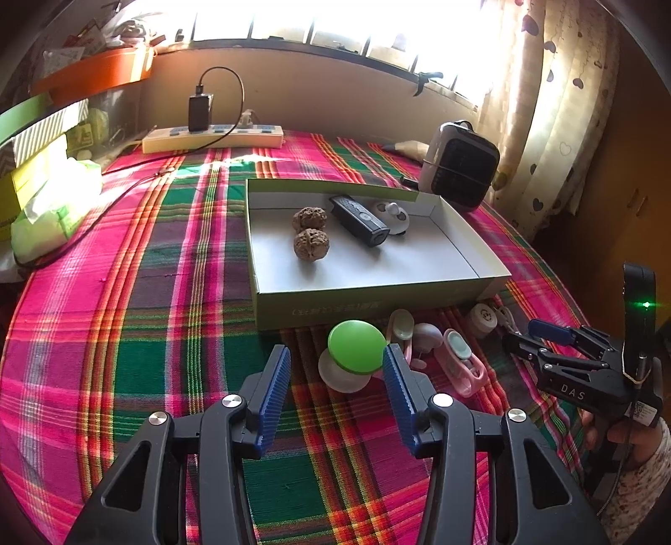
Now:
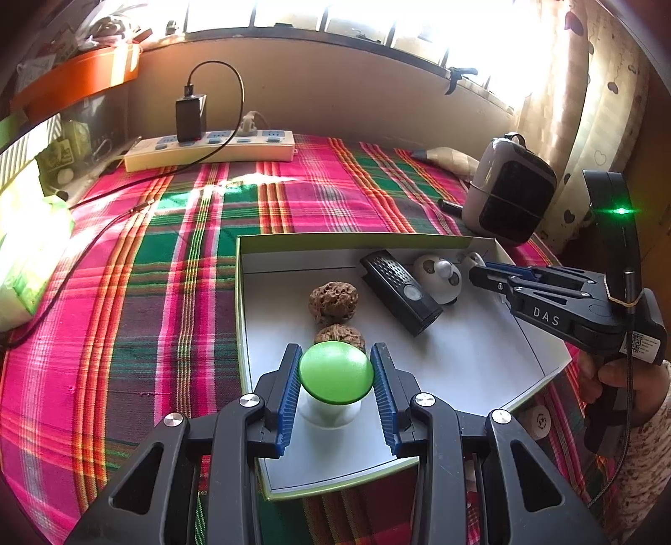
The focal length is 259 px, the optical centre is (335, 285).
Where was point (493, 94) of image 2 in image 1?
[460, 96]
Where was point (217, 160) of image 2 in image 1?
[220, 146]
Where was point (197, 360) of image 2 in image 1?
[212, 253]
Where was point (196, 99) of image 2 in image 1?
[206, 97]
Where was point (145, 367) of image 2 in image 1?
[171, 260]
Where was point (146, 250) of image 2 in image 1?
[171, 197]
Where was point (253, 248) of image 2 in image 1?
[256, 188]
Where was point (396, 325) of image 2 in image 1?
[356, 241]
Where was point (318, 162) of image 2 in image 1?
[301, 149]
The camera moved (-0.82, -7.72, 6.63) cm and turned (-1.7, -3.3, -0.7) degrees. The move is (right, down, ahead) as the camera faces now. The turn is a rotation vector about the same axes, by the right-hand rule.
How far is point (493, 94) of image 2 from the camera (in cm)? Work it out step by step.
Same point in image 1: (460, 96)
Lens distortion: too large to triangulate
Depth by eye ~ 43.4 cm
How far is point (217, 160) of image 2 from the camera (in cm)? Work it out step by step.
Same point in image 1: (220, 146)
Lens distortion: too large to triangulate
Depth by eye ~ 29.2 cm
